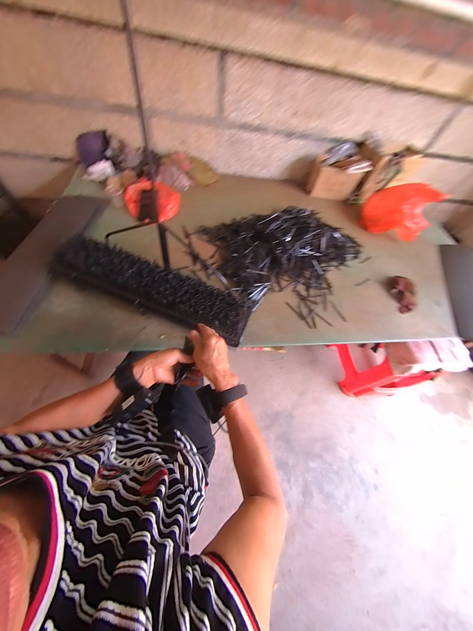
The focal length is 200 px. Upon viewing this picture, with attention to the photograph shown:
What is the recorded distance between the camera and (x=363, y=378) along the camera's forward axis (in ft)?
3.42

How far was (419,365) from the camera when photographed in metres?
0.82

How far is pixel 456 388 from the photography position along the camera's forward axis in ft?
3.99

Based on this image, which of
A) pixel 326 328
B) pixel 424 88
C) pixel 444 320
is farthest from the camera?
pixel 424 88

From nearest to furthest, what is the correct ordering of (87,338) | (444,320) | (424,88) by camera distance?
(87,338) → (444,320) → (424,88)

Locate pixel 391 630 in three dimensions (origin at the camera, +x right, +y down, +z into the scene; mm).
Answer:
(544, 1104, 707)

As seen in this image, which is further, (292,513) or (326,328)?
(292,513)

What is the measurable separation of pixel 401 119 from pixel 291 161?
0.56 m

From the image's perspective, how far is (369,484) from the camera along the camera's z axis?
94.3cm

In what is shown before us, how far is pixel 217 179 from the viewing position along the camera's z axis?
3.441 ft

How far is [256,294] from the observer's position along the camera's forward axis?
718 millimetres

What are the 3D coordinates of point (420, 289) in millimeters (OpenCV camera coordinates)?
(792, -113, 872)

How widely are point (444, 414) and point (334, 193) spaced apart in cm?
136.7

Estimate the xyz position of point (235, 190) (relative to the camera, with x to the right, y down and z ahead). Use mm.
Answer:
(-4, -647, 1044)

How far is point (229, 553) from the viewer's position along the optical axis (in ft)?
0.66

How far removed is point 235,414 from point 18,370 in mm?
1135

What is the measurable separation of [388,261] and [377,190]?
0.47m

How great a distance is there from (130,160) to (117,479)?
123.5 centimetres

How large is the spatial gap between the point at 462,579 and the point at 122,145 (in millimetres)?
2331

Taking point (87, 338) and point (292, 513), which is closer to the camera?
point (87, 338)

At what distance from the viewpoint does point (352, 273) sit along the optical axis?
86.7cm

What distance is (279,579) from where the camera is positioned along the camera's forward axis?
76.4 centimetres

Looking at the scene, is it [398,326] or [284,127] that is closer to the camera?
[398,326]
